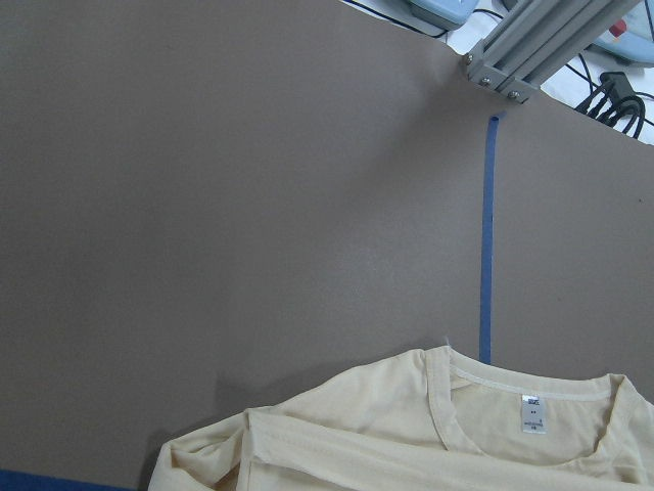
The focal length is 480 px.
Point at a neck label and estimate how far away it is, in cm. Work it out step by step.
Location: (532, 403)
Endpoints: (534, 396), (534, 433)
Apparent size = 433 - 396 = 37 px
Physical size ≈ 2.6 cm
Distance = focal length · physical size / apparent size = 480 · 2.6 / 37 = 33.7 cm
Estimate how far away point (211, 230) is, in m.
0.31
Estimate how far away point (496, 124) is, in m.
0.44
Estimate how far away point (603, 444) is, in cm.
35.8
